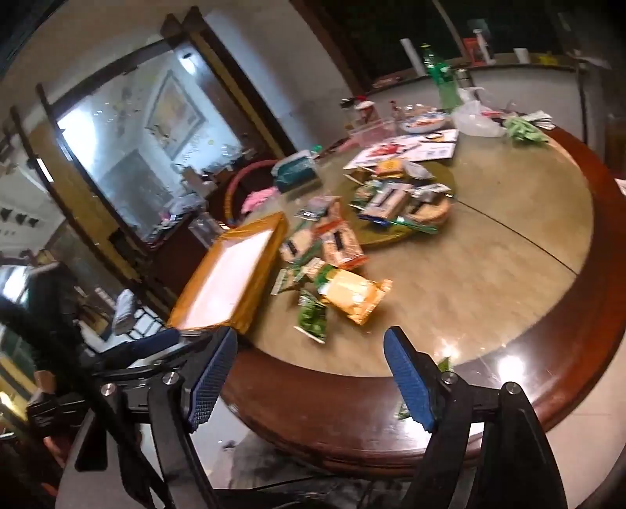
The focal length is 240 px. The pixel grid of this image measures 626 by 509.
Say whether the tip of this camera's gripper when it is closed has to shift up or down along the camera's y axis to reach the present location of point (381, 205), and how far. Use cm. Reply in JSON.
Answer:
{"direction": "up", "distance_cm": 13.9}

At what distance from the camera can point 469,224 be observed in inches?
12.64

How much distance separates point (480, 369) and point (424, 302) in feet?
0.389

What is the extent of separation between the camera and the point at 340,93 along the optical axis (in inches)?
59.13

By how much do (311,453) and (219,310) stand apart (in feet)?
1.058

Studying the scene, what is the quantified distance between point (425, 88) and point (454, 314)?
1.639 m

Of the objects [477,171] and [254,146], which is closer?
[477,171]

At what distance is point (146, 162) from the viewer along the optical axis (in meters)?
2.475

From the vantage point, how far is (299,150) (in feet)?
6.592

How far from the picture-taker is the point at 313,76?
147.5 cm

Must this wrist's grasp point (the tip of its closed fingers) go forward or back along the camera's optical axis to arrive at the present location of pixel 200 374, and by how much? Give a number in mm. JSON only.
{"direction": "back", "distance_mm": 52}

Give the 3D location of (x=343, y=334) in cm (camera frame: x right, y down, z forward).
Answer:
(4.5, 9.4, 31.3)

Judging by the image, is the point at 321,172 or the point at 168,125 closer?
the point at 321,172

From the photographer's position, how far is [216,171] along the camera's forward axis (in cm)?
154.0

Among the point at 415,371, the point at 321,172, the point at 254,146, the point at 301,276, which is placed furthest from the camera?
the point at 254,146

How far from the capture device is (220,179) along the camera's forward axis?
1.525 metres

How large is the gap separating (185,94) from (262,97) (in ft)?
3.838

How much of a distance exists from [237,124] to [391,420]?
204.3 centimetres

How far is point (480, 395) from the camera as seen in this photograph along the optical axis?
6.5cm

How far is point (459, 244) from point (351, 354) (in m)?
0.224

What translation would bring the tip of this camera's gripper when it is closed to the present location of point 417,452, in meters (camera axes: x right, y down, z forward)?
(0.100, 0.140, 0.030)

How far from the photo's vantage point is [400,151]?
0.574 metres

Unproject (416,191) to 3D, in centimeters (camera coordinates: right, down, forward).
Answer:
(16.5, -11.4, 33.9)

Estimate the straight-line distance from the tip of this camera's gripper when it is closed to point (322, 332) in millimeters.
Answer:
167

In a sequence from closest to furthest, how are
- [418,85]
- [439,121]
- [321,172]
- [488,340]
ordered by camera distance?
[488,340] < [439,121] < [321,172] < [418,85]

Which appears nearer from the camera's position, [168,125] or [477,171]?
[477,171]

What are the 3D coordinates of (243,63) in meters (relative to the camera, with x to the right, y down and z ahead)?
(-0.617, -1.848, 1.574)
